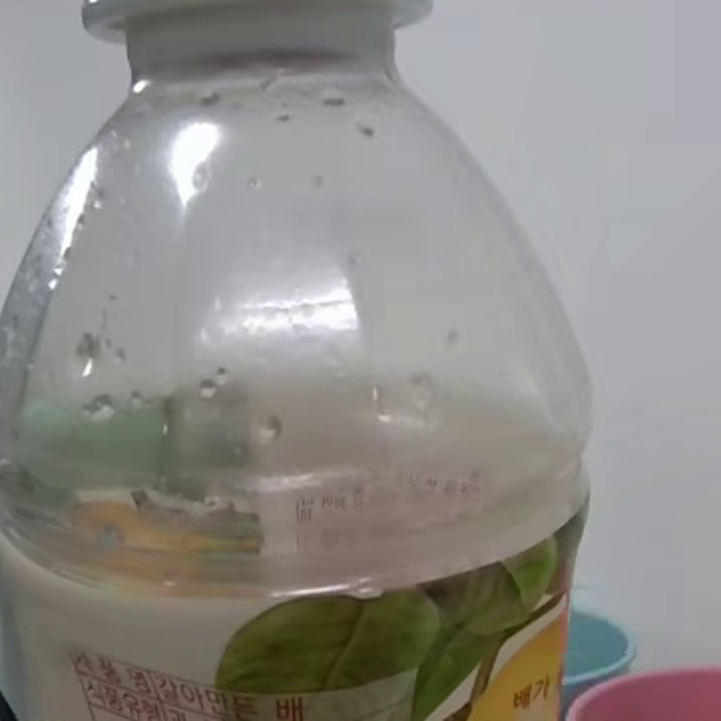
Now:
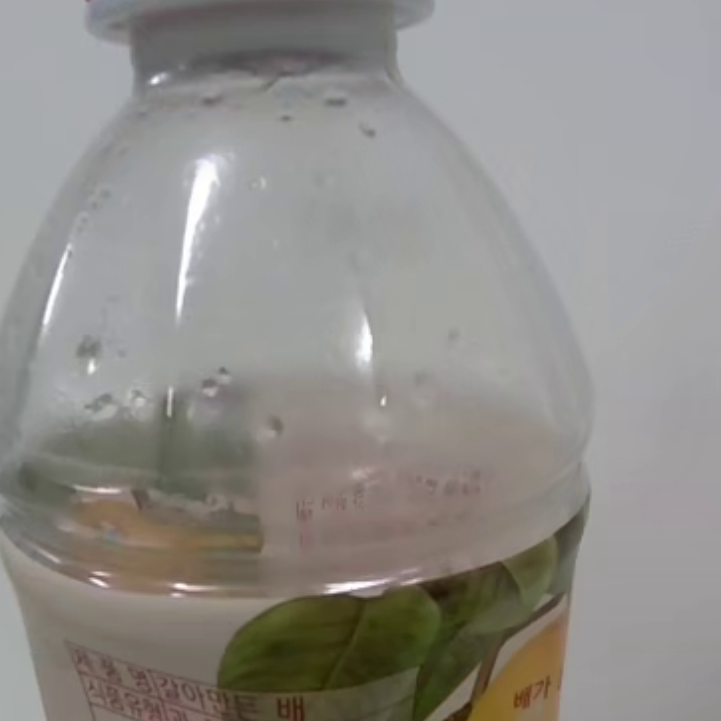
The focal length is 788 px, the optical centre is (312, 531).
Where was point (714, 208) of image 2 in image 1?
out of view
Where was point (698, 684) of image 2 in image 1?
out of view
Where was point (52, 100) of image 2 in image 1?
[509, 125]
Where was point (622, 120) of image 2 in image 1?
out of view
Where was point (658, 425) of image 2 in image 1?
out of view
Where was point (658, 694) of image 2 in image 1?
out of view
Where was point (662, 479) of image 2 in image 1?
out of view
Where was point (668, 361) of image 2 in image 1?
out of view
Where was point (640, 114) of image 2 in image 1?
out of view
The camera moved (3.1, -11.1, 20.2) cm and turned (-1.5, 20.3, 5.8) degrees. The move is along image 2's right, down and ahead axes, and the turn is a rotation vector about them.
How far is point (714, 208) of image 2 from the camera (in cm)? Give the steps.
Match in image 1: out of view, so can't triangulate
Estimated depth ~ 23.0 cm
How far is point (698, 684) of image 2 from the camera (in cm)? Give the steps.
Match in image 1: out of view, so can't triangulate
Estimated depth ~ 26.5 cm
